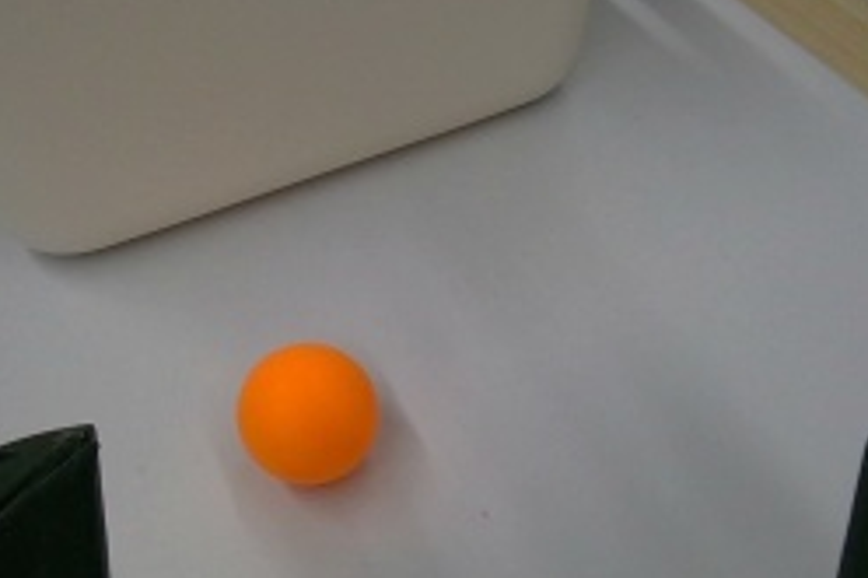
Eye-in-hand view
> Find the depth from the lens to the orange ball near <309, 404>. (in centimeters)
20.3 cm
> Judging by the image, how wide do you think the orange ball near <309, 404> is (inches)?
1.5 in
